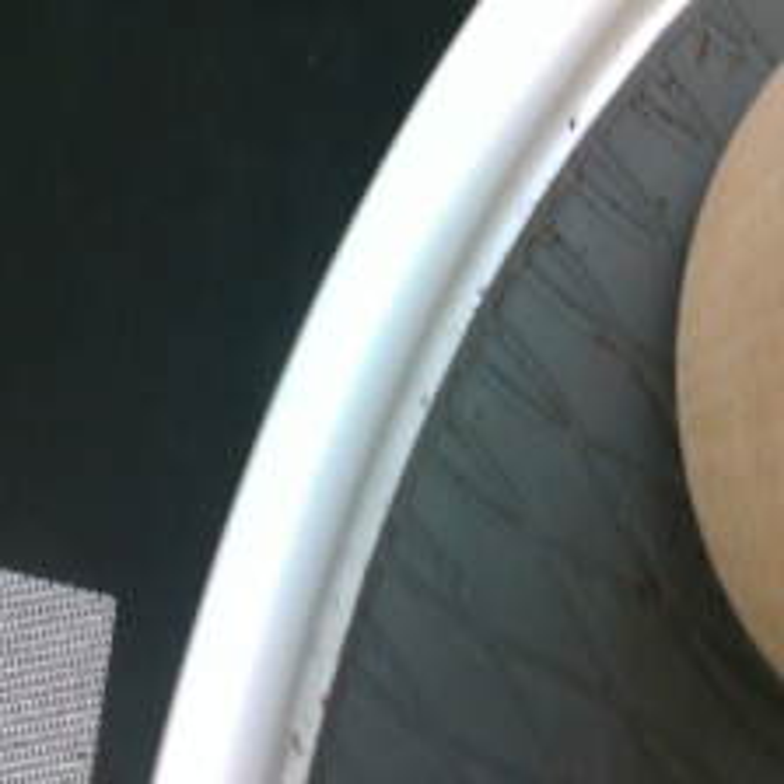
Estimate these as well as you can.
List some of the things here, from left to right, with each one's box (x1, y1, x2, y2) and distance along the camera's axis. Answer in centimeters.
gray woven fabric: [0, 570, 116, 784]; 28.3 cm
round tray with white rim: [154, 0, 732, 784]; 10.8 cm
round wooden object: [679, 70, 784, 676]; 8.5 cm

